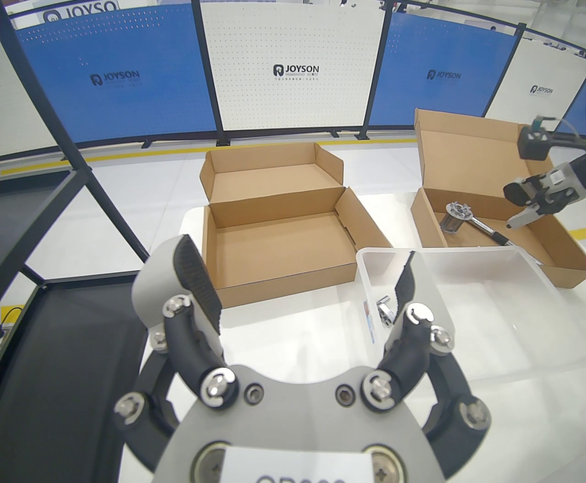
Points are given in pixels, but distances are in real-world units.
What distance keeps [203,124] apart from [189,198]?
813mm

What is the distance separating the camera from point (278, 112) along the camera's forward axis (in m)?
1.92

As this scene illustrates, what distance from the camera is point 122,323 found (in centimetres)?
53.4

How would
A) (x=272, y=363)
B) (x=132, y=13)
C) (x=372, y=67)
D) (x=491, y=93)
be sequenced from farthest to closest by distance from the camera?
(x=491, y=93), (x=372, y=67), (x=132, y=13), (x=272, y=363)

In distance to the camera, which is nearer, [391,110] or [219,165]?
[219,165]

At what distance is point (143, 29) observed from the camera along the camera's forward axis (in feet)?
4.51

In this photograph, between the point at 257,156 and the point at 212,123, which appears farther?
the point at 212,123

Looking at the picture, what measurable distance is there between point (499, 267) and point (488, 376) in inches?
7.73

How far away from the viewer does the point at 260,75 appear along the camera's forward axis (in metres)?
1.70

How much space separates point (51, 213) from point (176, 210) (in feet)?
3.84

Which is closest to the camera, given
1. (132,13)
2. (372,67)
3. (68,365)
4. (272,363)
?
(272,363)

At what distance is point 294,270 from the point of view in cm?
43.5

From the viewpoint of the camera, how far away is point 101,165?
70.31 inches

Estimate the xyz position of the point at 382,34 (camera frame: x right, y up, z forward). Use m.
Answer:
(0.741, 1.640, 1.622)

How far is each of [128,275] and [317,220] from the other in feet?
1.85

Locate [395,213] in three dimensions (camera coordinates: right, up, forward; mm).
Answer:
(270, 69, 549)

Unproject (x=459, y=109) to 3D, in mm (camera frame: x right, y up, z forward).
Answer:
(1756, 1355, 2116)

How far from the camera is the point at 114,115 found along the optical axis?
5.601ft

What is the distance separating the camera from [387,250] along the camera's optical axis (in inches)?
13.80

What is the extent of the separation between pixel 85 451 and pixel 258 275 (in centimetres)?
45.7

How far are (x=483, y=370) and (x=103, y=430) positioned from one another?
0.67 meters

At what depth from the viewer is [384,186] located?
170.8cm

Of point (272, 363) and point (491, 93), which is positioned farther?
point (491, 93)
